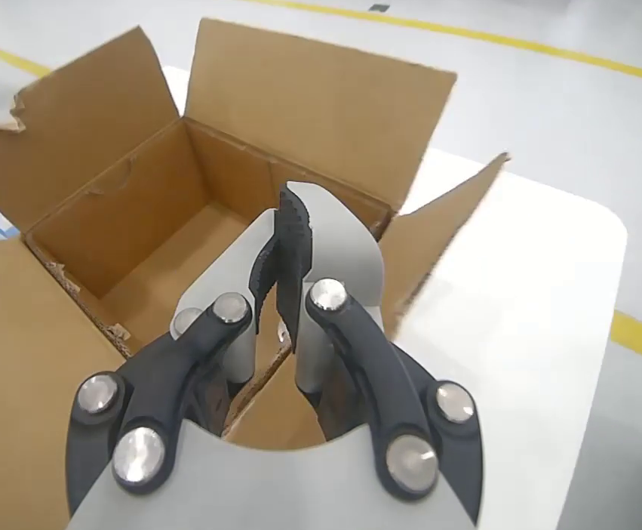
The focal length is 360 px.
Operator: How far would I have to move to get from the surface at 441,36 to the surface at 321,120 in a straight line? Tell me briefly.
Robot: approx 209.5 centimeters
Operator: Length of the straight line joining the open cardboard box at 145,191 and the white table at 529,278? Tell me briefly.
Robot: Around 49.3 centimeters, point to point.
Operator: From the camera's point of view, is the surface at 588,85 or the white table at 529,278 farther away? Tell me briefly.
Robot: The surface at 588,85.
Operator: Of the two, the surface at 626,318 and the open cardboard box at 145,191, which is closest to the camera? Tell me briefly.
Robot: Should be the open cardboard box at 145,191.
